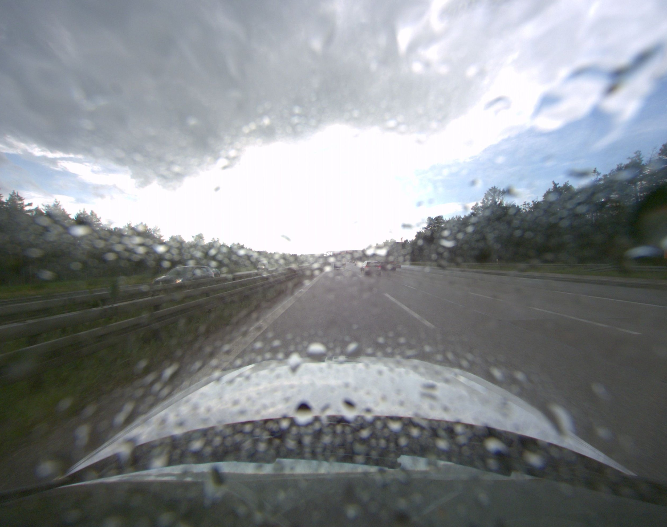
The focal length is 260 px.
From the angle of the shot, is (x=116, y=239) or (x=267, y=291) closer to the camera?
(x=267, y=291)

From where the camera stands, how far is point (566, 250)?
3984 centimetres

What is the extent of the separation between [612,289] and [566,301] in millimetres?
4761

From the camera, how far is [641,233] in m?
26.7

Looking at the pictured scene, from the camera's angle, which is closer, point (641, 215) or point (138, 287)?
point (138, 287)

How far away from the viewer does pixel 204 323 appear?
565cm

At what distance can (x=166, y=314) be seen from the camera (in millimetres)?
4978

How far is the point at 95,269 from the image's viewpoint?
52.4m

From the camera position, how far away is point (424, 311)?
7.21 m

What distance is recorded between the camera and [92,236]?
51.7 metres

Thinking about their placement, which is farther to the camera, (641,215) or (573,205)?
(573,205)

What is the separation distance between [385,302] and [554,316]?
14.2 feet

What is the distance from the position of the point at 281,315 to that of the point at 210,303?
1780mm

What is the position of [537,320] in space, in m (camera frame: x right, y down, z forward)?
(4.71, 1.30, 5.95)

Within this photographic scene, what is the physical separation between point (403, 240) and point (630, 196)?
26.7 m

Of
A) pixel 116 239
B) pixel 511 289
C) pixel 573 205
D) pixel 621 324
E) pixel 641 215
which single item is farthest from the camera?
pixel 116 239

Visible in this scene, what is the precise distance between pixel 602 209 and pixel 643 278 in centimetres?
2321

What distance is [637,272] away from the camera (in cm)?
1762

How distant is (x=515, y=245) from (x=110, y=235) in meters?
76.6

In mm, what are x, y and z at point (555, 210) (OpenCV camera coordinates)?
(31849, -7569, 36640)

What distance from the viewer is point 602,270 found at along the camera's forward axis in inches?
800

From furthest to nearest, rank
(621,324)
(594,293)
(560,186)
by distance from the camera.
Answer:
(560,186)
(594,293)
(621,324)

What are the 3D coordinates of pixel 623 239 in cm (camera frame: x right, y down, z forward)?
(4256, -347, 3750)
